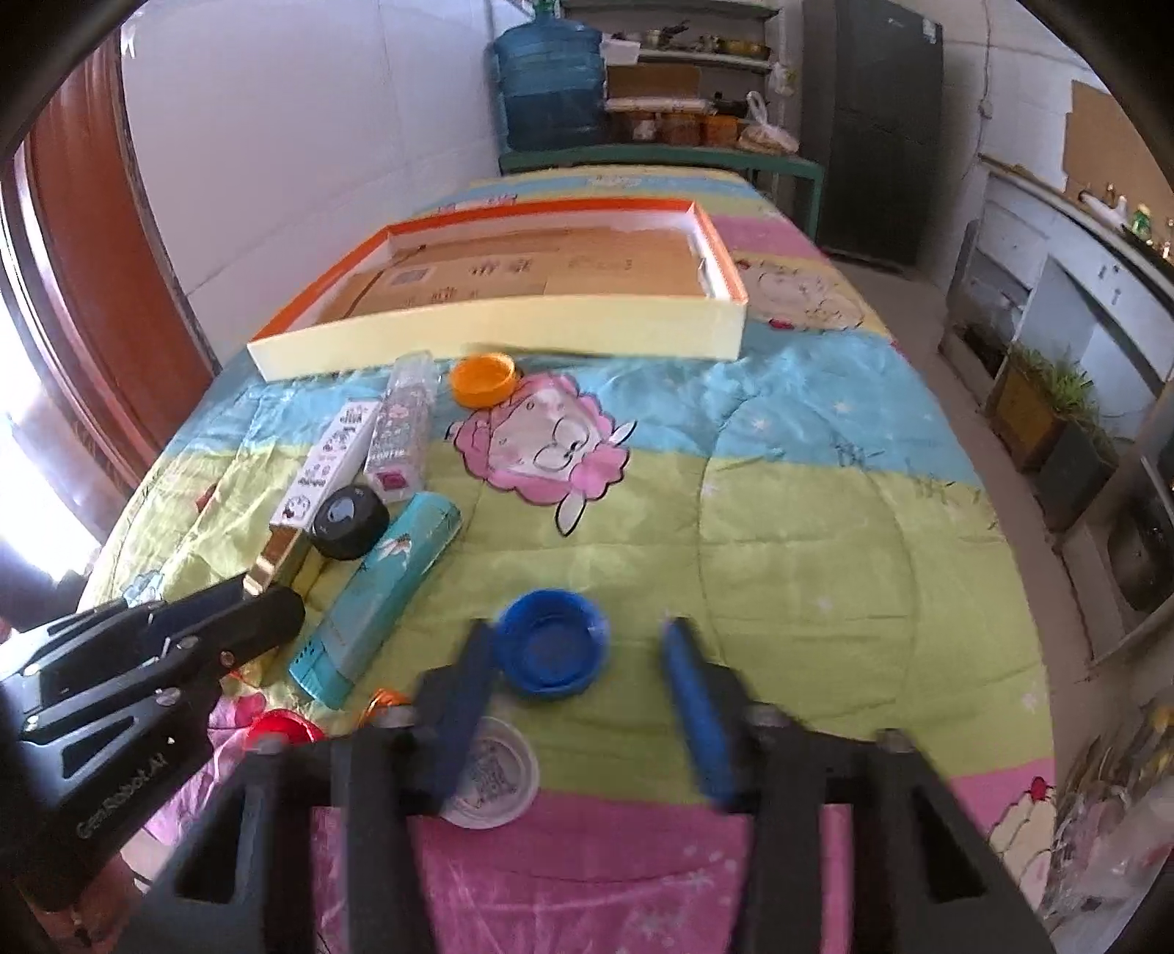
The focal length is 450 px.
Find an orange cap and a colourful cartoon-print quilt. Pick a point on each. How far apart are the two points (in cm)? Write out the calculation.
Orange cap: at (483, 379), depth ≈ 20.4 cm
Colourful cartoon-print quilt: at (792, 494), depth ≈ 15.7 cm
Offset across the image ≈ 13.8 cm
Depth offset = 20.4 - 15.7 = 4.7 cm
Total distance = sqrt(offset across the image^2 + depth offset^2) = sqrt(13.8^2 + 4.7^2) = 14.6 cm
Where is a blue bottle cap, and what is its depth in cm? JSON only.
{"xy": [552, 634], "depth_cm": 12.8}
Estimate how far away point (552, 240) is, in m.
0.334
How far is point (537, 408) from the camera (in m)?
0.192
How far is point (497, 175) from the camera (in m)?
0.864
